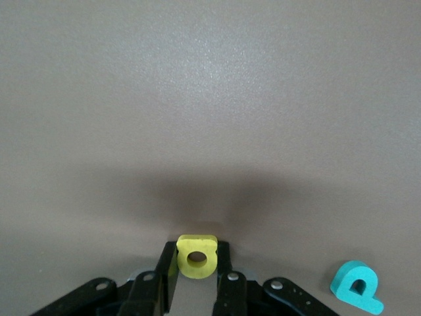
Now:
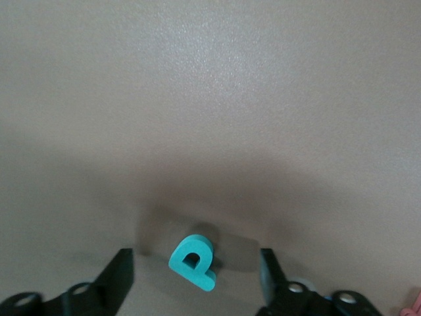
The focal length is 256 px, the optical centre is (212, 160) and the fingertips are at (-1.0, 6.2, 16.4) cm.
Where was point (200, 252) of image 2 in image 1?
[366, 278]
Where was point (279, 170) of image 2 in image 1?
out of view
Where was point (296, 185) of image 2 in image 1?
out of view
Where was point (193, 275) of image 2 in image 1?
[362, 301]
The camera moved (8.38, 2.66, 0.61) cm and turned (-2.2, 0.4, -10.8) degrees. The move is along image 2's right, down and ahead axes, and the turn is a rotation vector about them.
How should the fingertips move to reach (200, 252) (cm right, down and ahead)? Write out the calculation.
In image 1: (366, 278)
Lens distortion: small
With the camera's turn undone = (366, 278) rotated by (2.2, -0.4, 10.8) degrees = (337, 292)
Disparity in x = 337 - 200 = 137 px
Pixels from centre = 337 - 212 = 125 px
Depth = (focal length * move right - pixels from centre * move ahead) / disparity = (256 * 8.38 - 125 * 0.61) / 137 = (2145.28 - 76.25) / 137 = 2069.03 / 137 = 15.1 cm
Right of the camera = (x - centre x) * depth / focal length = (200 - 212) * 15.1 / 256 = -0.7 cm
Down from the camera = (y - centre y) * depth / focal length = (252 - 160) * 15.1 / 256 = 5.4 cm
From the fingertips = (right, down, depth) - fingertips = (-0.7, 5.4, 15.1) - (-1.0, 6.2, 16.4) = (0.3, -0.8, -1.3) cm
Would closing now pinch that exact spot? yes
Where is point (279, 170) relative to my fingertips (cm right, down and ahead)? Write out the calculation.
In image 1: out of view, so can't triangulate
Estimated depth ≈ 14.7 cm
Right of the camera = (x - centre x) * depth / focal length = (279 - 212) * 14.7 / 256 = 3.8 cm
Down from the camera = (y - centre y) * depth / focal length = (170 - 160) * 14.7 / 256 = 0.6 cm
From the fingertips = (right, down, depth) - fingertips = (3.8, 0.6, 14.7) - (-1.0, 6.2, 16.4) = (4.8, -5.6, -1.7) cm
Would closing now pinch that exact spot? no
